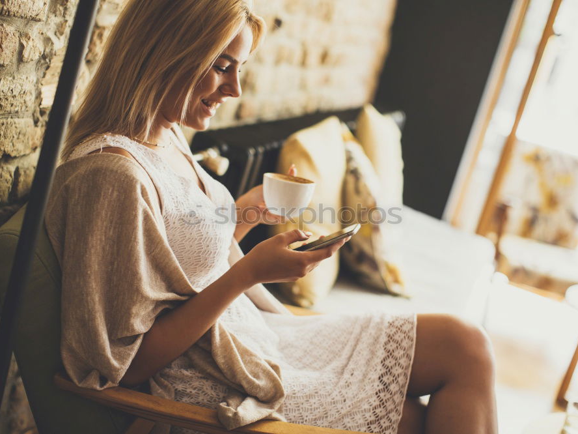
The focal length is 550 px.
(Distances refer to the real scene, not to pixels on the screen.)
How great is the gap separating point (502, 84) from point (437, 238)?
1954mm

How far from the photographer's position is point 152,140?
4.13 ft

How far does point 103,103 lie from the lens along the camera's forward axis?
1.17 meters

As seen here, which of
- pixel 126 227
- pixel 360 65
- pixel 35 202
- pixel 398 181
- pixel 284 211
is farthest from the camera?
pixel 360 65

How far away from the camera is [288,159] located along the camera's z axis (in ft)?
6.55

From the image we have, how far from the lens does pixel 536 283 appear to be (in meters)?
3.43

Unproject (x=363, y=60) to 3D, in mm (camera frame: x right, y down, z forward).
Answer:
(543, -1135, 4017)

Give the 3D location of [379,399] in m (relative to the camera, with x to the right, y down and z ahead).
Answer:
(0.20, 0.41, 1.23)

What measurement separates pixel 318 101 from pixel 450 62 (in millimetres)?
1638

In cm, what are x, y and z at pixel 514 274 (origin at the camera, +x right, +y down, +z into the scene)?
(143, 36, 350)

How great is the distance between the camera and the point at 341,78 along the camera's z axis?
3602mm

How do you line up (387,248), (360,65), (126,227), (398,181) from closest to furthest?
(126,227) → (387,248) → (398,181) → (360,65)

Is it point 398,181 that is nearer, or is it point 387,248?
point 387,248

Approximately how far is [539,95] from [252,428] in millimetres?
4063

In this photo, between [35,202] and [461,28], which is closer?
[35,202]

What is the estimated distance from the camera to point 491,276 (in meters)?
3.28

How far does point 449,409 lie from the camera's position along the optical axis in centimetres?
121

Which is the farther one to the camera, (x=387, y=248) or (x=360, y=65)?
(x=360, y=65)

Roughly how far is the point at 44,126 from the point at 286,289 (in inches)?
39.6

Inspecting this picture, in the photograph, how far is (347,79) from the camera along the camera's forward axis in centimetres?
378

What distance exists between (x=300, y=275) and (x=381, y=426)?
393mm

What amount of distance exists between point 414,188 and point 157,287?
3.86 metres

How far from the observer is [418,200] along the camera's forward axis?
4.69 metres
